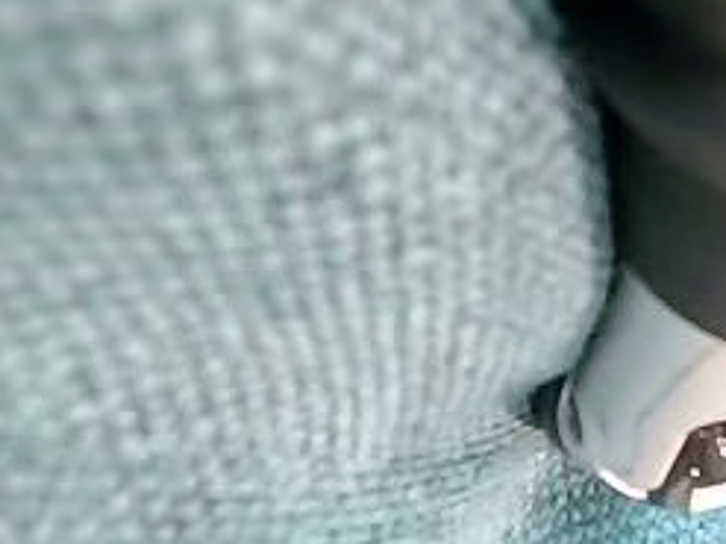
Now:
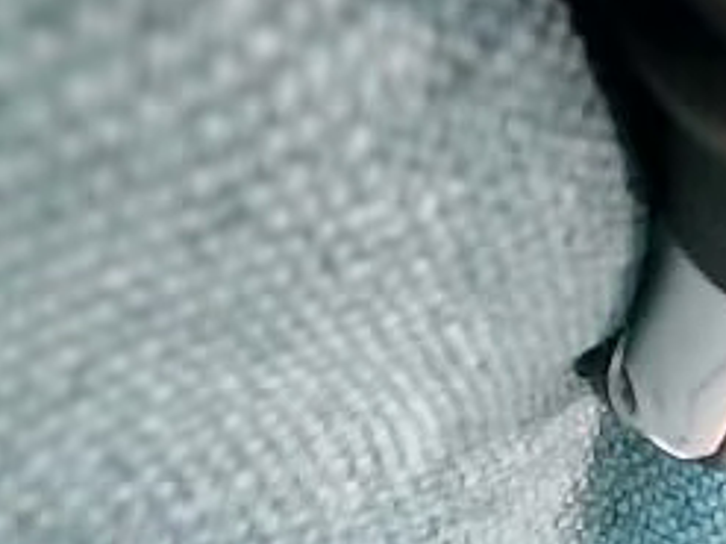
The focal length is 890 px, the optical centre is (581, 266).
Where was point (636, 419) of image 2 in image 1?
moved
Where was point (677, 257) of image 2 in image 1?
moved
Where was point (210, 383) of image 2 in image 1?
moved
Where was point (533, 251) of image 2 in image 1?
moved
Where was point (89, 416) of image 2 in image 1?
moved
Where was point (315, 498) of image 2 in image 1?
moved
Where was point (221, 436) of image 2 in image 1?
moved
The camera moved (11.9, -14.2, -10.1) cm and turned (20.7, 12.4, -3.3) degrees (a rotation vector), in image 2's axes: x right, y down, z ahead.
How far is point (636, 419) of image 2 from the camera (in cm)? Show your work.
Same point in image 1: it moved, so can't triangulate
Depth ≈ 8.9 cm
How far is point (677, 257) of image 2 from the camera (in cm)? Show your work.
Same point in image 1: it moved, so can't triangulate
Depth ≈ 7.9 cm
